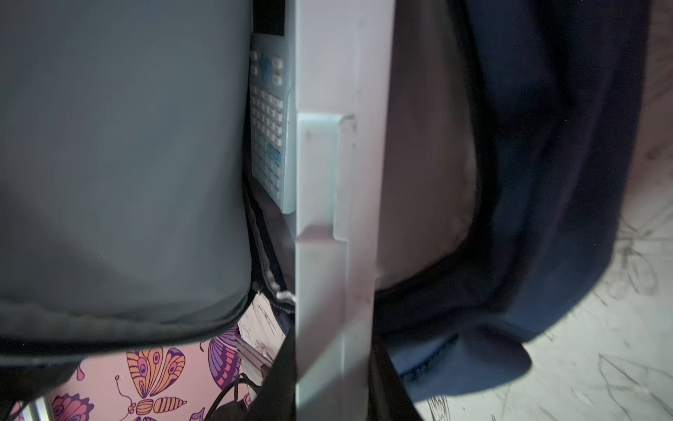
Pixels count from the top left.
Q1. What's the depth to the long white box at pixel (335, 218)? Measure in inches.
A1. 2.5

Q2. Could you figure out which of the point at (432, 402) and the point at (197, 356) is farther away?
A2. point at (197, 356)

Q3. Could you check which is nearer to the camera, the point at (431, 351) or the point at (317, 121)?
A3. point at (317, 121)

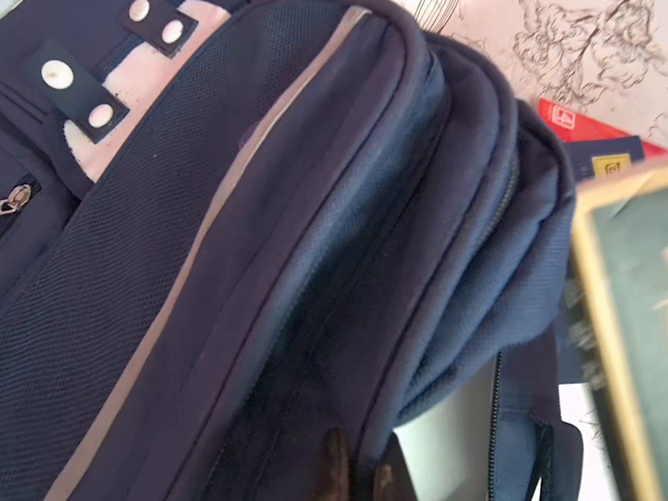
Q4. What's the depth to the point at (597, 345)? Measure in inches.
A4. 5.1

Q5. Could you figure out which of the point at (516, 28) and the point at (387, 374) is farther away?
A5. point at (516, 28)

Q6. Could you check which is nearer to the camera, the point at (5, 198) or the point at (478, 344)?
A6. point at (478, 344)

